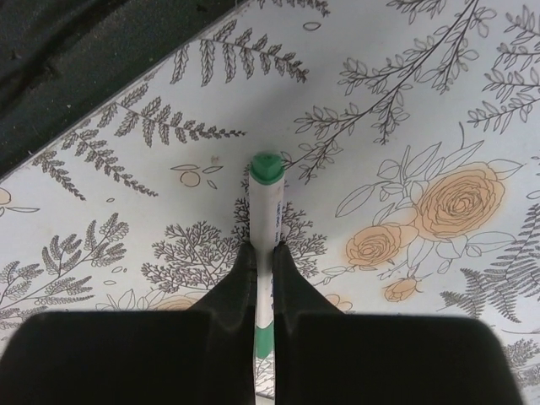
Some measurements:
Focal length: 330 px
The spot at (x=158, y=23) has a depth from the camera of 0.098 m.
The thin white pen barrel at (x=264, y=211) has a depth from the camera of 0.127 m.
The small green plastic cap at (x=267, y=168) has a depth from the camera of 0.118 m.
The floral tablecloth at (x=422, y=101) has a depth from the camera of 0.117 m.
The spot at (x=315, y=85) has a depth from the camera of 0.111 m.
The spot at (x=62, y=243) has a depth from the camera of 0.141 m.
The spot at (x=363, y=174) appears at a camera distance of 0.133 m.
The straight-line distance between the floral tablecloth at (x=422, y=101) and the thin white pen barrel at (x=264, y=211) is 0.069 m.
